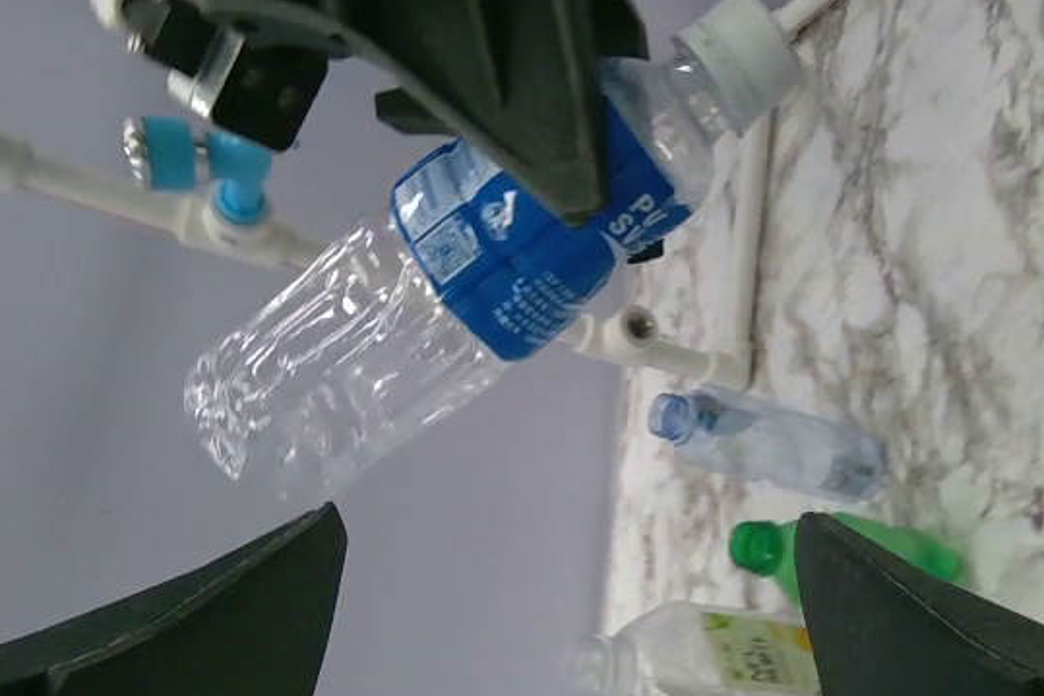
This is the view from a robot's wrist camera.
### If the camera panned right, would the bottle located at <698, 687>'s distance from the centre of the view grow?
no

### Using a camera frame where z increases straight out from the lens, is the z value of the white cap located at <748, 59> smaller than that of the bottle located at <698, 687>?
yes

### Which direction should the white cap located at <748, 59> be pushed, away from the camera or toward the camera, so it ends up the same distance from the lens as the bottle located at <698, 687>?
away from the camera

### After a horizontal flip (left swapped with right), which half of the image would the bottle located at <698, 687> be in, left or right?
left

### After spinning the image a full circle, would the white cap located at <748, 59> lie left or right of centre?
right

